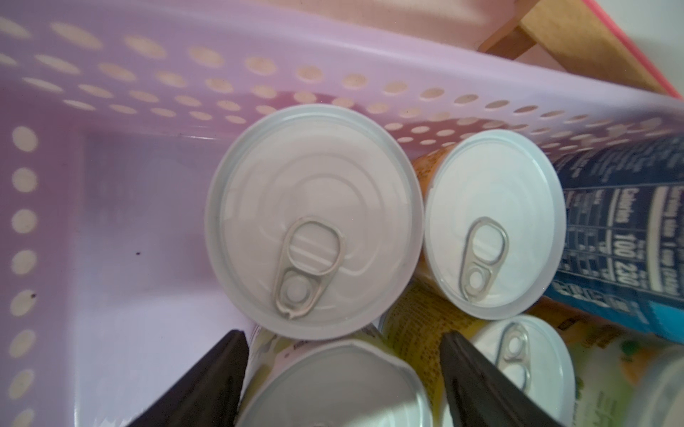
How should the TCP move, along its own three axes, to reach the shallow lavender perforated plastic basket near (136, 85) (centimeters)? Round it.
left 7, up 9 and forward 3
up or down, gripper frame, gripper line to the larger blue-labelled can near (618, 278), how far
Measure in centimeters. Round it.
up 2
How far across, left or right, is the larger blue-labelled can near (618, 278) from the jaws (centimeters)? Round it.
right 11
